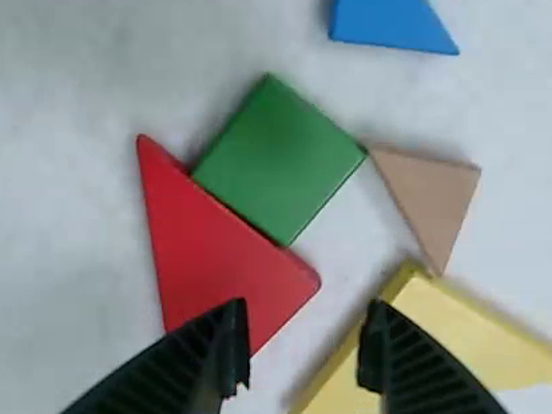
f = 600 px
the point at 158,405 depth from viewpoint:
9.4 centimeters
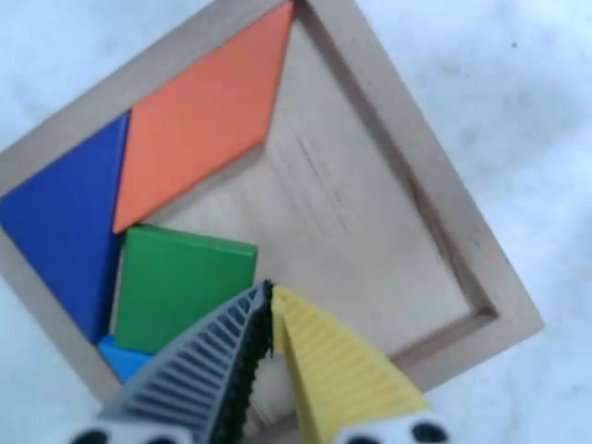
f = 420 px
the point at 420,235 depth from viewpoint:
12.3 centimeters
